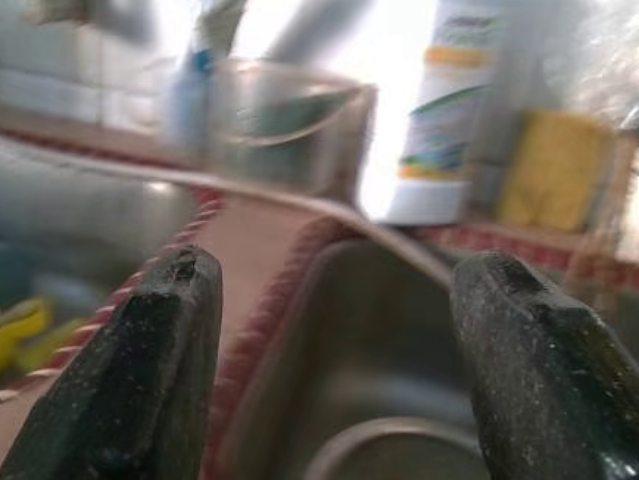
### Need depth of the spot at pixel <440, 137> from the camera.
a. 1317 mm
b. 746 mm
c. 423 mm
c

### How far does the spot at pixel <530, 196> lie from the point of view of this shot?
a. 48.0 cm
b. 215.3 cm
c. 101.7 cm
a

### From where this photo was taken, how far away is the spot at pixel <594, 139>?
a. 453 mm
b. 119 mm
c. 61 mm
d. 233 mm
a

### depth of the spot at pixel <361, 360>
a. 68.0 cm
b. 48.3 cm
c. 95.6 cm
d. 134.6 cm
b

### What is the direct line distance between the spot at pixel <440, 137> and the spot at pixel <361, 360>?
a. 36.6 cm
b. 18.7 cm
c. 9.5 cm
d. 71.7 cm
b

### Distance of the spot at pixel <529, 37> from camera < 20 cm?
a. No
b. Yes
a

